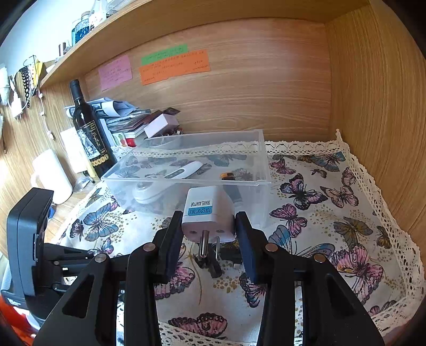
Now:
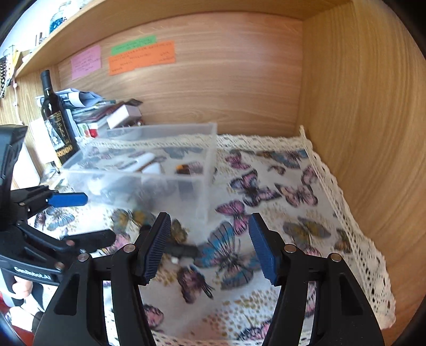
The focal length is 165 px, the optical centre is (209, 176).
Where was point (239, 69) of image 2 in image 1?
[274, 75]
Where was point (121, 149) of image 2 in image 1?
[161, 158]
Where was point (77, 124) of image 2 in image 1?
[112, 133]
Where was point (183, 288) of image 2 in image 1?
[247, 293]
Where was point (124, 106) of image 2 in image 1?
[162, 115]
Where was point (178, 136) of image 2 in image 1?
[221, 144]
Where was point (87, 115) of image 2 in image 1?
[123, 124]
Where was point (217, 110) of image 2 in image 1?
[255, 117]
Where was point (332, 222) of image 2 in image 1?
[372, 219]
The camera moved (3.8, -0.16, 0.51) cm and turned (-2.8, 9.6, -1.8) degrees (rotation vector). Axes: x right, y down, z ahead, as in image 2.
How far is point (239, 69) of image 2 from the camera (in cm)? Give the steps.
Match in image 1: (274, 75)
Lens distortion: too large to triangulate
Depth ≈ 32.8 cm
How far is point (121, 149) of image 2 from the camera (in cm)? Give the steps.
Match in image 1: (161, 158)
Lens distortion: too large to triangulate
Depth ≈ 36.8 cm
